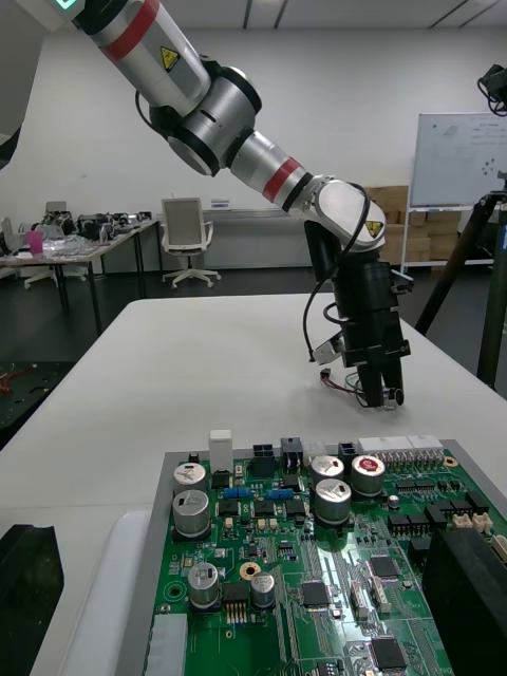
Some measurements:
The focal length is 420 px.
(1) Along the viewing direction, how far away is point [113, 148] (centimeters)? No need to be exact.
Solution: That's 473 centimeters.
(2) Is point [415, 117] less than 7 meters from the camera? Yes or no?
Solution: yes
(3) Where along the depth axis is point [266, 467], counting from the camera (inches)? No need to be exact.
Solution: 9 inches.
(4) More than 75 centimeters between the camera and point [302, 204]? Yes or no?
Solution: no
